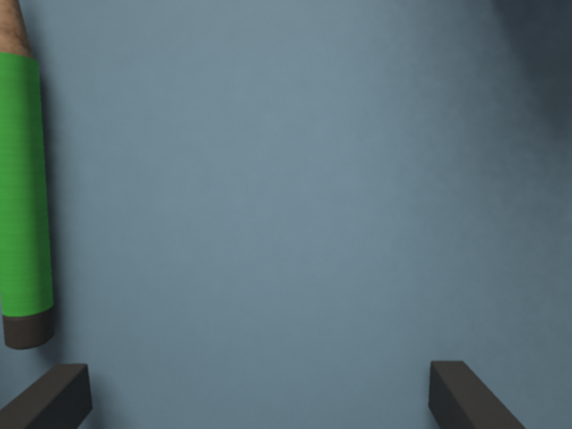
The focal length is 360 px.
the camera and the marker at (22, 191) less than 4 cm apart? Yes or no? no
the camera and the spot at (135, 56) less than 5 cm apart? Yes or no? no
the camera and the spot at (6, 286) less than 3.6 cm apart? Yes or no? no
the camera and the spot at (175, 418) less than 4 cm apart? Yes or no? no
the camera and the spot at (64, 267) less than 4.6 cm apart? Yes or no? no
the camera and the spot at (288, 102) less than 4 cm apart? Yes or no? no
